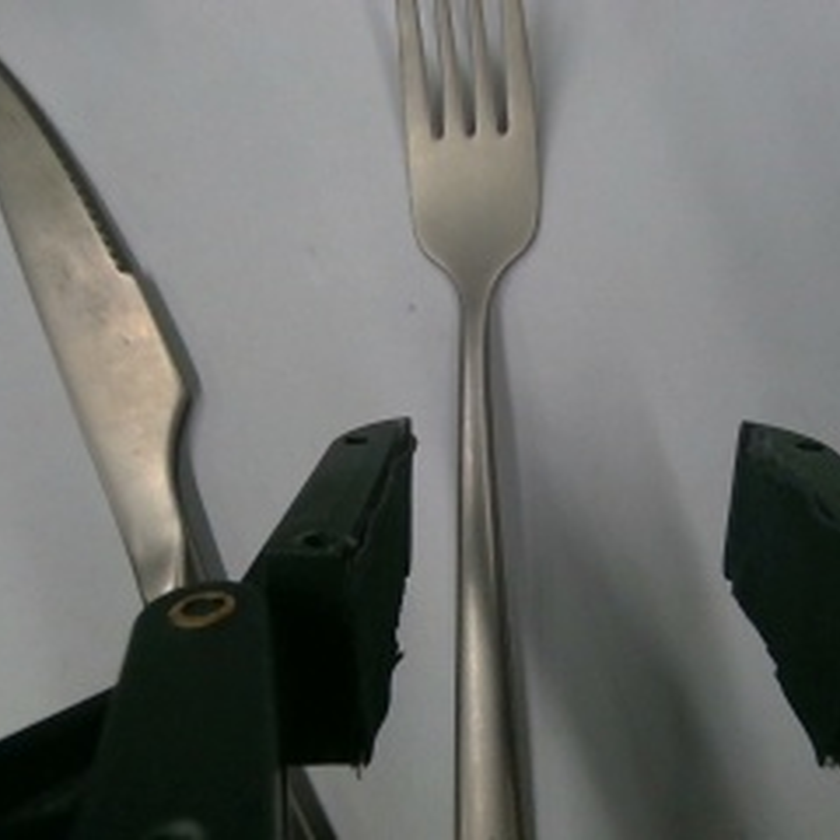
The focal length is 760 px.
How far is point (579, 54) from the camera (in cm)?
13.7
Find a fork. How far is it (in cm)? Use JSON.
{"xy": [474, 173], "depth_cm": 13.7}
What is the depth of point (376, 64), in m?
0.141
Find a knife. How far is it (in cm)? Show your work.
Location: (85, 316)
Endpoints: (40, 311), (142, 274)
Span in pixels = sqrt((142 - 40)**2 + (311 - 274)**2) = 109 px
Physical span ~ 2.0 cm
Distance from the camera = focal length * physical span / span in pixels = 760 * 2.0 / 109 = 13.9 cm
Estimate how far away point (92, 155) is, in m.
0.145
